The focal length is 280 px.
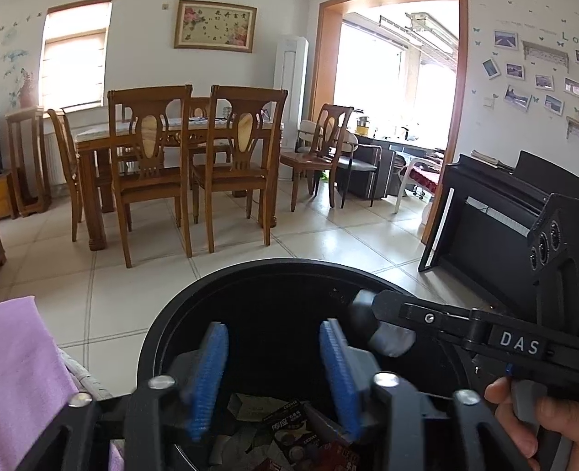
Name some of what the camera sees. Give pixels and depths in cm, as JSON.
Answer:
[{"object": "bottle", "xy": [389, 343], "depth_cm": 21.3}, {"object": "black trash bin", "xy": [261, 269], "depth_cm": 30.4}, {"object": "black piano", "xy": [508, 227], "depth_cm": 141.5}]

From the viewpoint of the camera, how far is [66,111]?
7.547ft

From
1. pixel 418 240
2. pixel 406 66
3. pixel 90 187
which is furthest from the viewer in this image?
pixel 406 66

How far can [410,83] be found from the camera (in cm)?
402.5

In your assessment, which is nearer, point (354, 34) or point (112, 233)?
point (112, 233)

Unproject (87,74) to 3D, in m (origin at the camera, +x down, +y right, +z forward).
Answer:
(-1.962, -2.278, 2.262)

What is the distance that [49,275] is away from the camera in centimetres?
131.1

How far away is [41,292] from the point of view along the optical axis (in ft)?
3.808

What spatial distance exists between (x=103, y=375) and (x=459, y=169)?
219.8 centimetres

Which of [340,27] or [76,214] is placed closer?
[76,214]

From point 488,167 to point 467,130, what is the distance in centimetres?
64.3

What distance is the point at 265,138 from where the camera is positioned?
1734 millimetres

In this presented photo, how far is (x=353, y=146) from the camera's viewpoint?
2.758m

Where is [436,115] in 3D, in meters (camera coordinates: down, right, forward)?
(-1.984, 2.395, 3.853)

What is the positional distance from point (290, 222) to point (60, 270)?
1846 mm

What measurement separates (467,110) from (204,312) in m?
2.349

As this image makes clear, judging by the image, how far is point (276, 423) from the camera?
36.7 centimetres

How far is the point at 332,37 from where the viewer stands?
3.227 m
